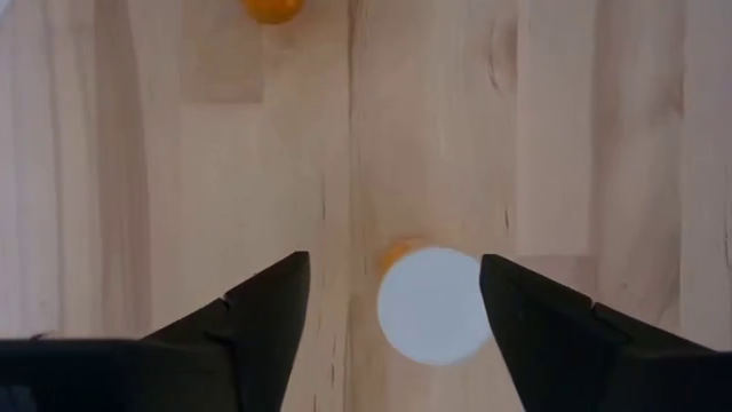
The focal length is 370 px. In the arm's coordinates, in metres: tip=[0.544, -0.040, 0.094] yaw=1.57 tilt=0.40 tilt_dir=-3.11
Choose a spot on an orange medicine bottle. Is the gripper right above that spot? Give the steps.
Orange medicine bottle: pixel (432, 303)
Where the gripper would land: (397, 265)
Error right in the picture ~ 0.013 m
Error up in the picture ~ -0.015 m
Picture right, in the arm's axes = (cos(yaw), sin(yaw)) = (cos(1.57), sin(1.57)) = (0.001, 1.000)
Picture up, in the arm's axes = (-sin(yaw), cos(yaw)) = (-1.000, 0.001)
Move = error right * picture right + error up * picture up = 0.013 * (0.001, 1.000) + (-0.015) * (-1.000, 0.001) = (0.015, 0.013) m
Target = tip + move = (0.544, -0.040) + (0.015, 0.013) = (0.559, -0.027) m
Length of the move = sqrt(0.015**2 + 0.013**2) = 0.01985 m
Lined up (within 0.02 m)? 0.01985 < 0.02, so yes
